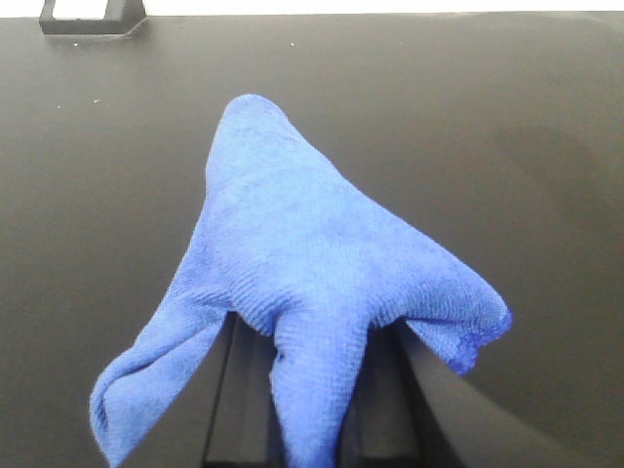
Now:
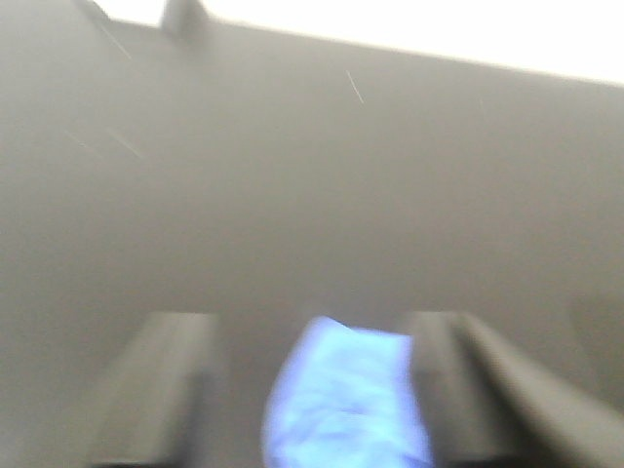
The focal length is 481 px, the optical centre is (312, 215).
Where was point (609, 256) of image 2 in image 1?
[526, 101]
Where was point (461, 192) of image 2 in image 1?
[393, 83]
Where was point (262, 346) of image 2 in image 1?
hidden
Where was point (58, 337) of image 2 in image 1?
[33, 224]
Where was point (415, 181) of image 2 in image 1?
[352, 82]
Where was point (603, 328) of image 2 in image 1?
[530, 141]
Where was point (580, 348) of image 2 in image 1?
[514, 156]
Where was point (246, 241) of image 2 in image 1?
[205, 138]
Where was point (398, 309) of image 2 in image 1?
[353, 158]
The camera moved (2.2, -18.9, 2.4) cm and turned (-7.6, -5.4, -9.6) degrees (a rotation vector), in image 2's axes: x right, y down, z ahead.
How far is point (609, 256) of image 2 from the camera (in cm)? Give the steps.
Match in image 1: (526, 101)
Lens distortion: small
Without the rotation = (526, 101) rotated by (7.6, 5.4, 9.6) degrees = (616, 69)
Disparity in y = 69 - 256 = -187 px
Pixels from centre = 69 - 215 = -146 px
Depth = (focal length * move down - pixels from centre * move ahead) / disparity = (481 * (-18.9) - (-146) * 2.4) / (-187) = (-9090.9 - (-350.4)) / (-187) = -8740.5 / (-187) = 46.7 cm
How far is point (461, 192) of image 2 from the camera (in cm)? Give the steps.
Match in image 1: (393, 83)
Lens distortion: small
Without the rotation = (393, 83) rotated by (7.6, 5.4, 9.6) degrees = (473, 28)
Disparity in y = 28 - 192 = -164 px
Pixels from centre = 28 - 215 = -187 px
Depth = (focal length * move down - pixels from centre * move ahead) / disparity = (481 * (-18.9) - (-187) * 2.4) / (-164) = (-9090.9 - (-448.8)) / (-164) = -8642.1 / (-164) = 52.7 cm
